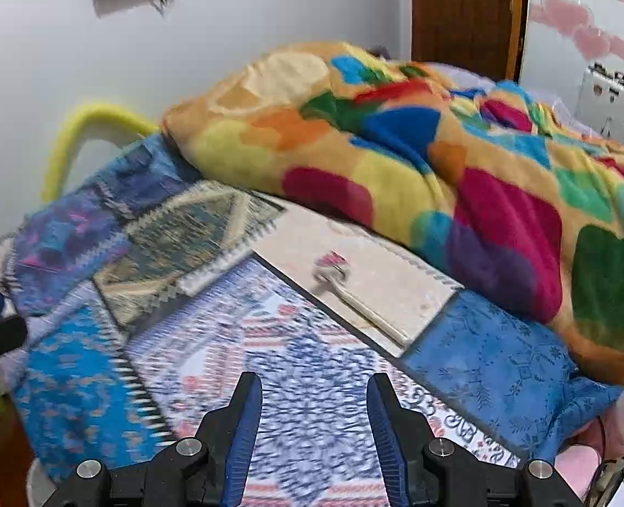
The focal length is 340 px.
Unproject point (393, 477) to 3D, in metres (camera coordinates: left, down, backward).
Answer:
(-0.021, 0.055, -0.069)

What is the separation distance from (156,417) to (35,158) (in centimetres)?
116.8

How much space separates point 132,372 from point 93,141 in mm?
1145

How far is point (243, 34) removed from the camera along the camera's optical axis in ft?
4.461

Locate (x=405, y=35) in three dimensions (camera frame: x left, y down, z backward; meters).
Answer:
(-0.757, -1.837, -2.315)

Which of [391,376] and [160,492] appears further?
[391,376]

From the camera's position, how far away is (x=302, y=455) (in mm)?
210

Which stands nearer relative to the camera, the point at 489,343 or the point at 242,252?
the point at 489,343

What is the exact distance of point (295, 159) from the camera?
463 millimetres

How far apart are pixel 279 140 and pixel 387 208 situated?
0.198 meters

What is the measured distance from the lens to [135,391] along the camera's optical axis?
0.256 metres

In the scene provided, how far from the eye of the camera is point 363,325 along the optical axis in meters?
0.290

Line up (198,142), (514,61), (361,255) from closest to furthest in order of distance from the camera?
(361,255)
(198,142)
(514,61)

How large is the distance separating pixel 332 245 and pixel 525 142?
335mm

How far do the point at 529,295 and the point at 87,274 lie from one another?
53.4 cm

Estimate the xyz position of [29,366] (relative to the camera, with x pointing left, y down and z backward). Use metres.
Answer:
(0.338, 0.119, -0.281)

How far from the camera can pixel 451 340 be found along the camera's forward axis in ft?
0.883

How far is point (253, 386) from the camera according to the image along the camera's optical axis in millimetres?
103

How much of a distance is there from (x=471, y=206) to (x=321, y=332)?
228 mm

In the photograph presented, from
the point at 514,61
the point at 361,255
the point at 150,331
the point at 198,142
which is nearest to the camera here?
the point at 150,331

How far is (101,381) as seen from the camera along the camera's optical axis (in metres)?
0.262

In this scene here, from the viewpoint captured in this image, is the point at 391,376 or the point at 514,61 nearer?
the point at 391,376

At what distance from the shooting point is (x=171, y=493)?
5.4cm
